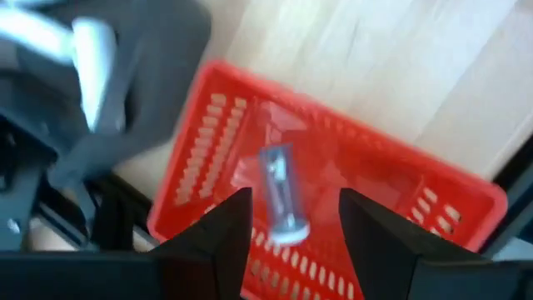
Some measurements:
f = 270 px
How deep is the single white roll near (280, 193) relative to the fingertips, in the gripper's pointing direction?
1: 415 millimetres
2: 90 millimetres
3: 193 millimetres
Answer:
2
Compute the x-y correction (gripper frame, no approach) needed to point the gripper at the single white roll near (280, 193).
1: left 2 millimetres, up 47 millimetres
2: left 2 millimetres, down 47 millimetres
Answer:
2
